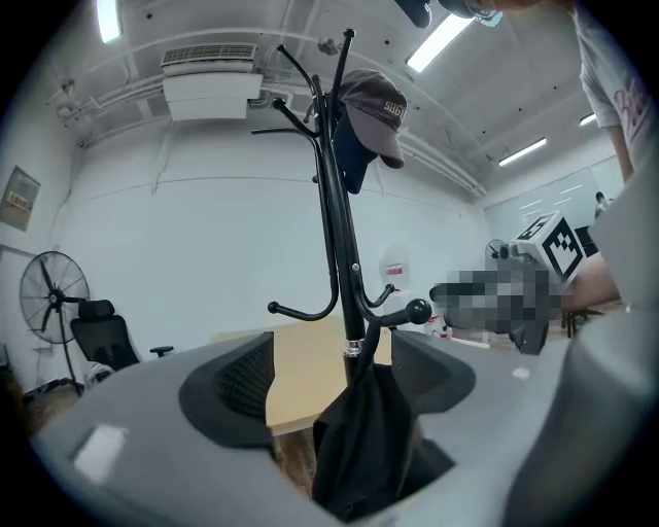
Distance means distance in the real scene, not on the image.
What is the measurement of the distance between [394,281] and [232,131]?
8.101ft

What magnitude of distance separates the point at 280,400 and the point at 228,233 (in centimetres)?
126.0

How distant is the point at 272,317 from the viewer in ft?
3.88

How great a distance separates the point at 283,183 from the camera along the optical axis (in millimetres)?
1433

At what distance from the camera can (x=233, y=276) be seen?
1123 mm

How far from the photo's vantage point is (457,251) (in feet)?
8.54

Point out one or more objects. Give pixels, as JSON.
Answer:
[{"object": "bag", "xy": [360, 444]}]

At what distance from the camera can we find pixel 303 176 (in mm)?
1531

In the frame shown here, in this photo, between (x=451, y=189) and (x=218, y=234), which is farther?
(x=451, y=189)

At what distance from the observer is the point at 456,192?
3.10 m

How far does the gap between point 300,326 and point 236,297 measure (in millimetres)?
558

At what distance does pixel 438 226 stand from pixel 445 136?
2.05 meters

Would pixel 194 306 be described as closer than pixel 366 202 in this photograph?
Yes

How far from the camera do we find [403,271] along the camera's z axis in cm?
150.3

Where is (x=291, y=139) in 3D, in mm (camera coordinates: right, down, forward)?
(-472, -1436, 1548)

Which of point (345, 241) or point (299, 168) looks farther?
point (299, 168)

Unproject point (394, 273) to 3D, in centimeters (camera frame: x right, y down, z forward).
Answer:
(66.2, 14.2, 155.3)

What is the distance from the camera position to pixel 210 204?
112.7 cm
